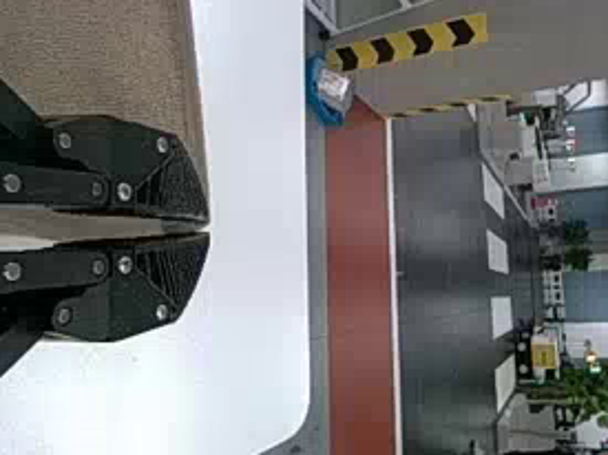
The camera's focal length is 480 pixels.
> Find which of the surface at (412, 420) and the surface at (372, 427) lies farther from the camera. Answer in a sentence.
Comparing the surface at (372, 427) and the surface at (412, 420), the more distant object is the surface at (412, 420).
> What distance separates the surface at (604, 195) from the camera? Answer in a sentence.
The distance from the camera to the surface at (604, 195) is 11.68 m.
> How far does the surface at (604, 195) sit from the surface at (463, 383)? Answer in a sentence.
The real-world distance between the surface at (463, 383) and the surface at (604, 195) is approximately 9.95 m.
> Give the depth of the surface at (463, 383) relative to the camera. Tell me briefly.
The surface at (463, 383) is at a depth of 4.41 m.
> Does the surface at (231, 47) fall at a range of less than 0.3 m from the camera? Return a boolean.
False
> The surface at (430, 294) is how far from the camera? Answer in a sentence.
From the lens, the surface at (430, 294) is about 3.71 m away.
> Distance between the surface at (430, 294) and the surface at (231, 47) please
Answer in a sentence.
The surface at (231, 47) lies at a distance from the surface at (430, 294) of about 3.51 m.
